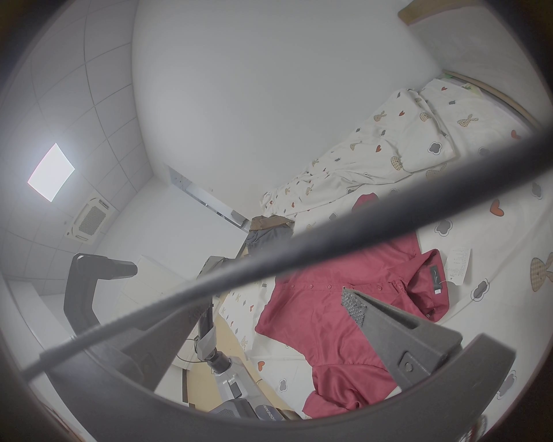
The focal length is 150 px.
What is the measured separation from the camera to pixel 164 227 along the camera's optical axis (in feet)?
8.579

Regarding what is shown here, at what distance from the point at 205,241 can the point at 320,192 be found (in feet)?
9.240

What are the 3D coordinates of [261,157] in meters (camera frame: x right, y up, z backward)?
(-0.148, 0.632, -1.409)

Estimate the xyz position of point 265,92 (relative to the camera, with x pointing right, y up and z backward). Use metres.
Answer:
(-0.073, 0.935, -0.879)

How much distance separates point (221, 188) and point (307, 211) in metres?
1.611

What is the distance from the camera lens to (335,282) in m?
0.434

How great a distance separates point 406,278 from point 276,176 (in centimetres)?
146.6

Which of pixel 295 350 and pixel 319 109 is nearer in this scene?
pixel 295 350

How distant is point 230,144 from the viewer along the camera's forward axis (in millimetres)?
1405

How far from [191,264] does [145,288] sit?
99.9 centimetres

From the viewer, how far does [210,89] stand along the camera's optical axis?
944 mm

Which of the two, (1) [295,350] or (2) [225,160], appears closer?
(1) [295,350]

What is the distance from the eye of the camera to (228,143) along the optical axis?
1.399 metres

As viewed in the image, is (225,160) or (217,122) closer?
(217,122)

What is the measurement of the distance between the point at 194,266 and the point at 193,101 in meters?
2.724

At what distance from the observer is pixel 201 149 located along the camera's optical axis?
1600mm

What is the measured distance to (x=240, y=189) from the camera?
198.3 cm

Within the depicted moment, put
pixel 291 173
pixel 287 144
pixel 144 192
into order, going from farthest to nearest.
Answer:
pixel 144 192, pixel 291 173, pixel 287 144

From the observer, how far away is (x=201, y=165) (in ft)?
6.065

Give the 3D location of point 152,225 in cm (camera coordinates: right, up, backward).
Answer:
(-252.0, -8.6, -249.9)

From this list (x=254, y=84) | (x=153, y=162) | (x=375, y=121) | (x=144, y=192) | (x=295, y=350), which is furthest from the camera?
(x=144, y=192)

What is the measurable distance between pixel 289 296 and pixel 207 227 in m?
2.944

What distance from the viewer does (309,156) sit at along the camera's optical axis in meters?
1.199
